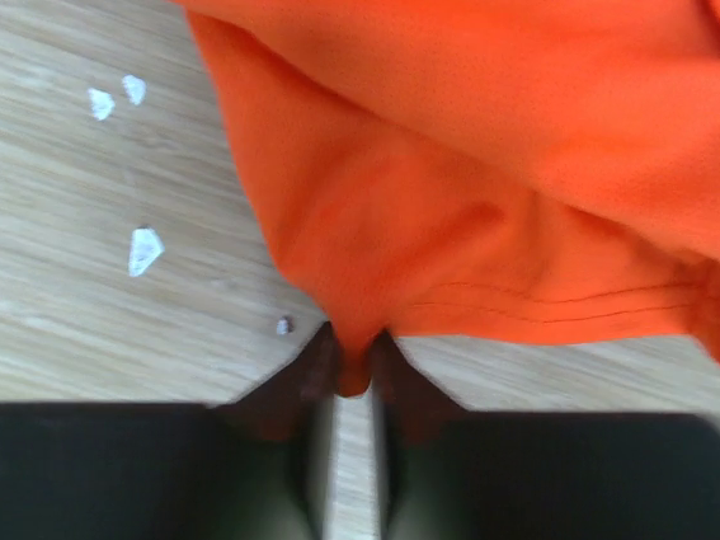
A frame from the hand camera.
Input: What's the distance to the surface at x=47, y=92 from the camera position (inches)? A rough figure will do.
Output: About 5 in
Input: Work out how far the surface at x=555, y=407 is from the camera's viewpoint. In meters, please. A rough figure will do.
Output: About 0.16 m
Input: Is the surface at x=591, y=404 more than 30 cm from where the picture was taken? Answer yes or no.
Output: No
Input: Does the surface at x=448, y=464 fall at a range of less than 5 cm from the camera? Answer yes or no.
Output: Yes
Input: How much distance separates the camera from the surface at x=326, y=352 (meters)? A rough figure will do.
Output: About 0.12 m
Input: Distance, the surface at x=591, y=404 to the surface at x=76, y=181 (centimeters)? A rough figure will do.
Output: About 17 cm
